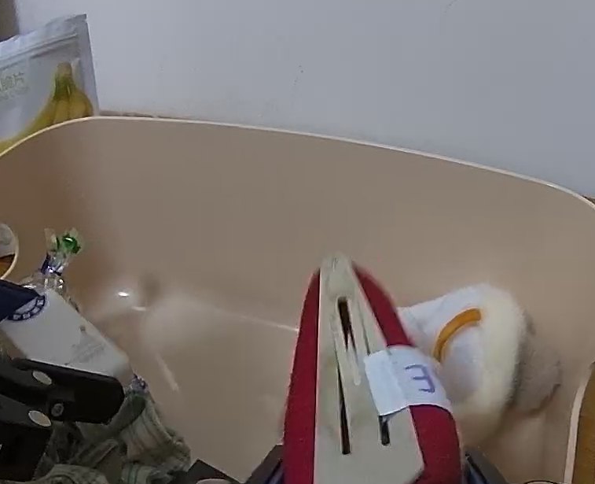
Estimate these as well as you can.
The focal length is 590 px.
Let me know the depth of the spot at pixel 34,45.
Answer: approximately 369 millimetres
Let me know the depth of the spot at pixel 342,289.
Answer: approximately 159 millimetres
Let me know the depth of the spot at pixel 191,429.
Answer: approximately 279 millimetres
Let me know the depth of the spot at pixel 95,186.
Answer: approximately 323 millimetres
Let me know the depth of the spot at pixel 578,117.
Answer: approximately 417 millimetres
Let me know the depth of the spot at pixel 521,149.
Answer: approximately 453 millimetres
